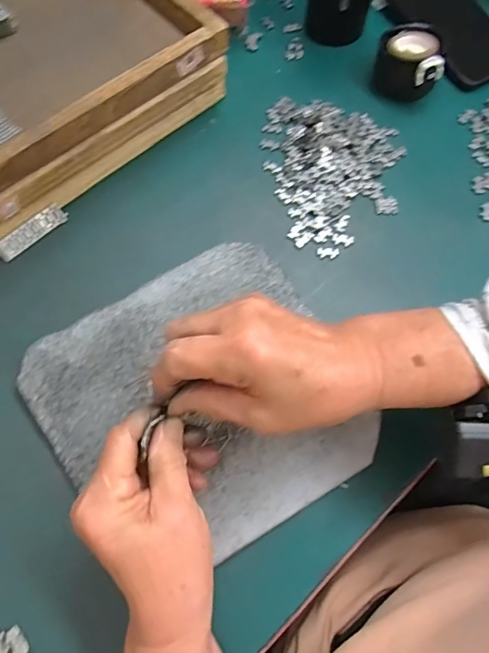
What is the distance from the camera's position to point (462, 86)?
0.47m

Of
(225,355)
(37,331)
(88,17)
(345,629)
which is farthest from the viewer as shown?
(88,17)

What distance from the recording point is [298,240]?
0.40 metres

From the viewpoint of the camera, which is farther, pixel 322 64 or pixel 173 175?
pixel 322 64

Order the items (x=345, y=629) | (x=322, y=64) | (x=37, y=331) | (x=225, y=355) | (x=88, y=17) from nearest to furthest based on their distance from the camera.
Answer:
(x=225, y=355) → (x=345, y=629) → (x=37, y=331) → (x=88, y=17) → (x=322, y=64)

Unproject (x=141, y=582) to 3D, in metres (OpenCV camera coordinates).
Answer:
(-0.052, 0.130, 0.235)

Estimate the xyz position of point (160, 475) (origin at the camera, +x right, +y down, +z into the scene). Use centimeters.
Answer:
(-4.8, 8.5, 26.3)

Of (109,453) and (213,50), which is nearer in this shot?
(109,453)

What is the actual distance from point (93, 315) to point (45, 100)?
0.564 feet

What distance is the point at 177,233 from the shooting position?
0.41 metres

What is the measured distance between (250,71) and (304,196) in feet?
0.55

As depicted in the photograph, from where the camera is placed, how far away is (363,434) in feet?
1.09

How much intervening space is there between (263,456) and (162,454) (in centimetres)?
8.6

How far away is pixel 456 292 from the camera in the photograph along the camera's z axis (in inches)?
15.29

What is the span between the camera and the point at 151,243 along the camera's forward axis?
0.41 meters

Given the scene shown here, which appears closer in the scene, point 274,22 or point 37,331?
point 37,331

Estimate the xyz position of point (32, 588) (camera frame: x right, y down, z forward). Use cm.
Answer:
(-14.0, 17.3, 30.5)

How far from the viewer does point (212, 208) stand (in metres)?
0.42

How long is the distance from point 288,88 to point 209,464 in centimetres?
38.2

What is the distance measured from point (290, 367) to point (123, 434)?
103 mm

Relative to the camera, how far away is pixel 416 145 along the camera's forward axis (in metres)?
0.44

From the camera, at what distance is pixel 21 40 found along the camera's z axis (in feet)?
1.31

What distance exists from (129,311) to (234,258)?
0.317 ft
